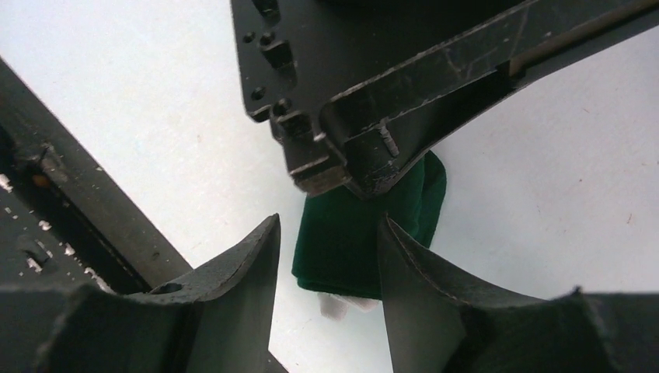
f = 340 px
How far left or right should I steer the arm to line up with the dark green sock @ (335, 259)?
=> Right: 0.3 cm.
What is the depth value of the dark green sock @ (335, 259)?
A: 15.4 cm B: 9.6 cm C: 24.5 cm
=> A: 15.4 cm
